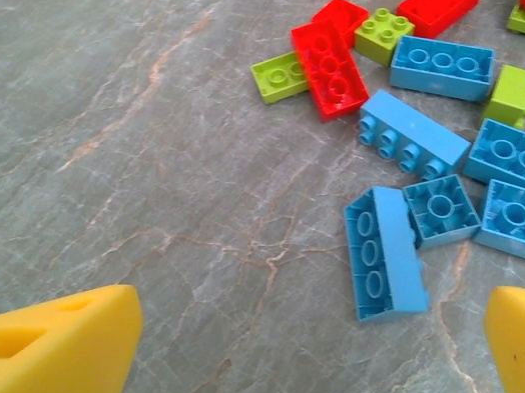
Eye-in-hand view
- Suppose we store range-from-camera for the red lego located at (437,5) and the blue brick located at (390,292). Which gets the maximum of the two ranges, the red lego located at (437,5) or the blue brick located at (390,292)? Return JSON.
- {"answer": "the red lego"}
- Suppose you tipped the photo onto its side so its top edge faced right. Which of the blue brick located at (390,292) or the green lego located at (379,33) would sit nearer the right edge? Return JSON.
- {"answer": "the green lego"}
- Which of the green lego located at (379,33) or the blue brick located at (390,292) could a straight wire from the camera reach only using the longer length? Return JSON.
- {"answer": "the green lego"}
